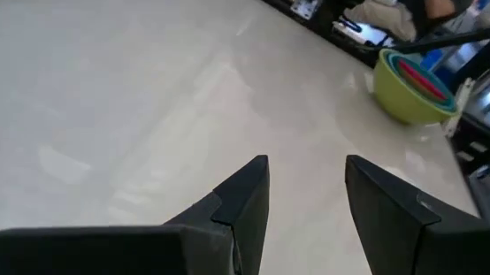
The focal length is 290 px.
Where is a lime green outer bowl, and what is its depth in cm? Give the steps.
Pixel: (407, 106)
Opposite edges: (375, 68), (435, 121)
Span in the image = sqrt((435 - 375)**2 + (121 - 68)**2) = 80 px
Actual span ~ 14.7 cm
Distance = focal length * actual span / span in the image = 290 * 14.7 / 80 = 53.3 cm
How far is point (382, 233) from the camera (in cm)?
7.5
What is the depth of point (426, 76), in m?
0.568
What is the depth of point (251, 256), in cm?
7.6
